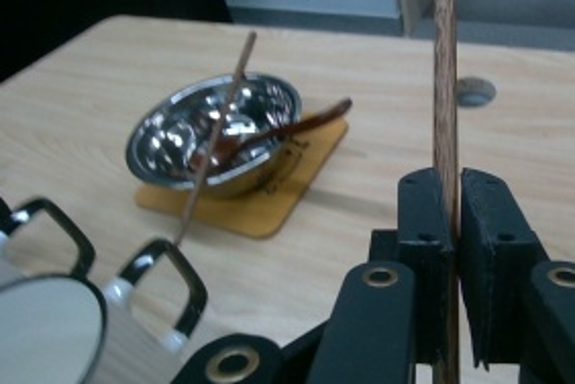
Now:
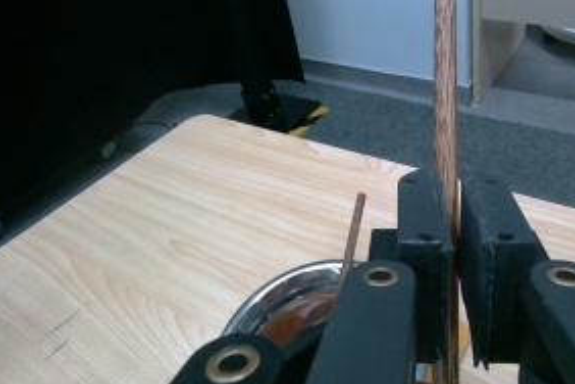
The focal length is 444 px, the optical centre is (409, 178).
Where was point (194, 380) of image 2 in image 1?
on the gripper
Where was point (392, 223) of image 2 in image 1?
[290, 69]
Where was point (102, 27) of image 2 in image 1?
out of view
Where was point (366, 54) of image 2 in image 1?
out of view
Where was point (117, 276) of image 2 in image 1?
[46, 133]
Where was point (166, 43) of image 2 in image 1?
out of view
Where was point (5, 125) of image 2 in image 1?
out of view
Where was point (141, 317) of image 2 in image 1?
[71, 155]
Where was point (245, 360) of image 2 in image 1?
on the gripper
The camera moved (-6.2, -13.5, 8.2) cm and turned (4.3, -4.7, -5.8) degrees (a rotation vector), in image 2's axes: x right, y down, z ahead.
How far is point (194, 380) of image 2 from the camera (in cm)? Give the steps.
Match in image 1: it moves with the camera, so can't triangulate
Depth ≈ 5.3 cm
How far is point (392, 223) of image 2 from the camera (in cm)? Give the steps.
Match in image 1: (290, 69)
Lens distortion: small
With the camera's turn undone = (290, 69) rotated by (-4.3, 4.7, 5.8) degrees = (339, 96)
Parallax in y = 96 - 223 = -127 px
Pixels from centre = 96 - 178 = -82 px
Depth = (focal length * move down - pixels from centre * move ahead) / parallax = (444 * (-13.5) - (-82) * 8.2) / (-127) = (-5994 - (-672.4)) / (-127) = -5321.6 / (-127) = 41.9 cm
